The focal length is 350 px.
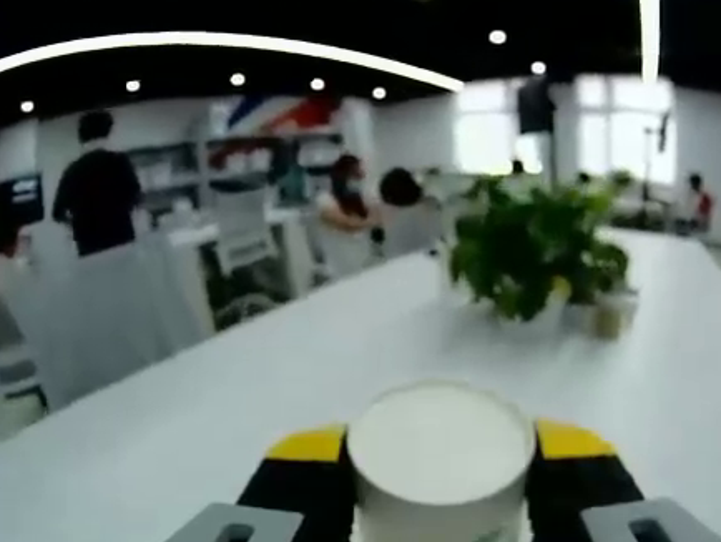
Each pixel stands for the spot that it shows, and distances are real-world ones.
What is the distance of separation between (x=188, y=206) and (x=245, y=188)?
0.913 m

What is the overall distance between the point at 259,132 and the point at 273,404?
5.254 metres

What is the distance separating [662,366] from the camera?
0.432 meters

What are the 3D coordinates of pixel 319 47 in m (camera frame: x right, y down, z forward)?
(-0.570, -2.488, 3.412)

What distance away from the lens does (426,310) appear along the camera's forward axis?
2.707 ft

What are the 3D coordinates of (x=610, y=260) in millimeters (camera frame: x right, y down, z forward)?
(443, -22, 520)

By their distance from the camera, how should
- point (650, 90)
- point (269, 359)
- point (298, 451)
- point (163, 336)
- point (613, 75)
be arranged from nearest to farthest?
point (298, 451)
point (269, 359)
point (163, 336)
point (650, 90)
point (613, 75)

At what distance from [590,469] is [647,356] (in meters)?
0.623

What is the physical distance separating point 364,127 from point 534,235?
21.241 ft

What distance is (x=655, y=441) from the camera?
298mm

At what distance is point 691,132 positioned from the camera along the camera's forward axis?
120.24 inches

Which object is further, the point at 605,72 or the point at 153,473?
the point at 605,72

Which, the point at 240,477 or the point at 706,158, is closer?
the point at 240,477

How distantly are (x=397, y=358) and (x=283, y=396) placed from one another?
219mm

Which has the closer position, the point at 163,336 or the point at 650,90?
the point at 163,336

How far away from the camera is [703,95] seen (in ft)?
8.939

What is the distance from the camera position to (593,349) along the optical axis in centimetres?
54.0

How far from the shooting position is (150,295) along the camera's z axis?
72.7 cm

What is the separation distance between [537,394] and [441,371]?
0.169 meters

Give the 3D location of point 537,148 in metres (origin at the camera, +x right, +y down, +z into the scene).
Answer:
(2.640, -1.913, 4.715)

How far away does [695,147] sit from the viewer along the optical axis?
121.22 inches

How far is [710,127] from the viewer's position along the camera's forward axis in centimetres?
279.9

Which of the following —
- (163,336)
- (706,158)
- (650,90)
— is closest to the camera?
(163,336)
